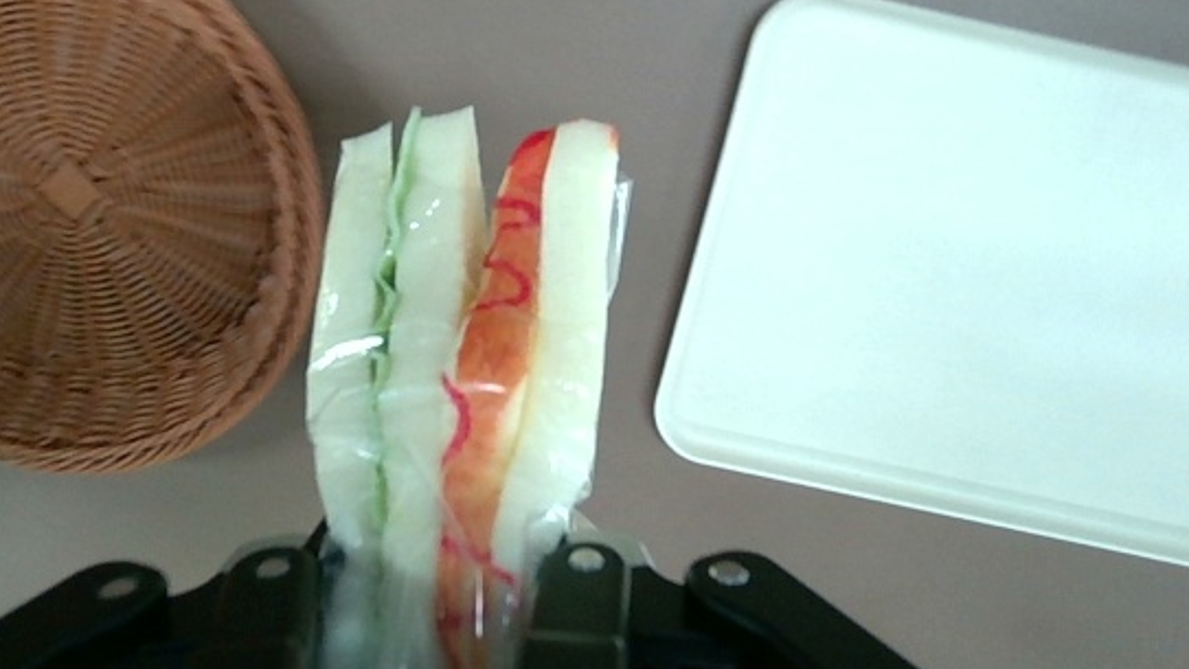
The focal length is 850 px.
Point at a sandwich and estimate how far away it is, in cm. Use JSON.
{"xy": [463, 332], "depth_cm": 12.3}
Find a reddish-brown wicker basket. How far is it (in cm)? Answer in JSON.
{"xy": [60, 183], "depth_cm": 45.9}
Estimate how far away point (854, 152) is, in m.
0.439
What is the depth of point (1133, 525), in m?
0.481
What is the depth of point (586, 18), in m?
0.433
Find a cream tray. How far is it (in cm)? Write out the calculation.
Position in the image: (990, 270)
Edges: (947, 514), (1048, 37)
Span in the image = sqrt((1048 - 947)^2 + (514 - 37)^2) = 488 px
Physical span: about 26.8 cm
Depth = focal length * physical span / span in the image = 850 * 26.8 / 488 = 46.7 cm
